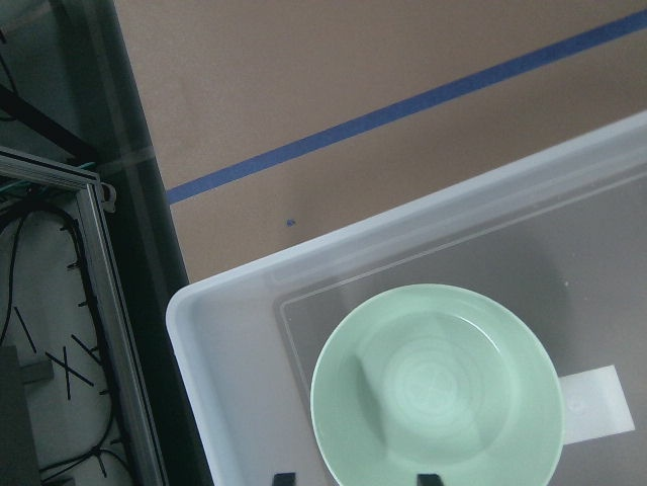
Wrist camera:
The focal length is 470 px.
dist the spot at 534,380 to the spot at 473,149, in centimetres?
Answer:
approx. 13.2 centimetres
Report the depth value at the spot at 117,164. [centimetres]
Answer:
approx. 131.8 centimetres
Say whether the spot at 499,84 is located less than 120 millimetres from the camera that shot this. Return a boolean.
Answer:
false
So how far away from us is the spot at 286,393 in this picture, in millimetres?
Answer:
approx. 292 millimetres
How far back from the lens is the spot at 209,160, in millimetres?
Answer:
approx. 316 millimetres
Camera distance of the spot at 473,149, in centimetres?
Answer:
approx. 27.7 centimetres
